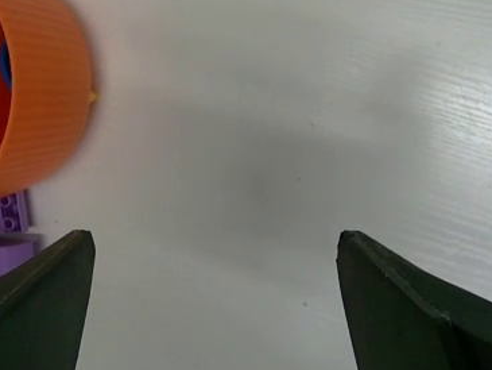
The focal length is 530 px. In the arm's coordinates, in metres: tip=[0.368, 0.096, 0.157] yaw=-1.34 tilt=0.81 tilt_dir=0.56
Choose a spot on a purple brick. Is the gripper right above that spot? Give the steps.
Purple brick: pixel (0, 215)
Spot straight below the gripper: (310, 173)
Gap right in the picture ≈ -0.206 m
Gap up in the picture ≈ -0.033 m
Picture right, in the arm's axes = (cos(yaw), sin(yaw)) = (cos(-1.34), sin(-1.34)) = (0.229, -0.973)
Picture up, in the arm's axes = (-sin(yaw), cos(yaw)) = (0.973, 0.229)
Move = gap right × picture right + gap up × picture up = -0.206 × (0.229, -0.973) + (-0.033) × (0.973, 0.229) = (-0.079, 0.193) m
New position = tip + move = (0.368, 0.096) + (-0.079, 0.193) = (0.289, 0.289) m
Distance to move = √((-0.079)² + 0.193²) = 0.209 m
Lined up (within 0.02 m)? 0.209 ≥ 0.02, so no
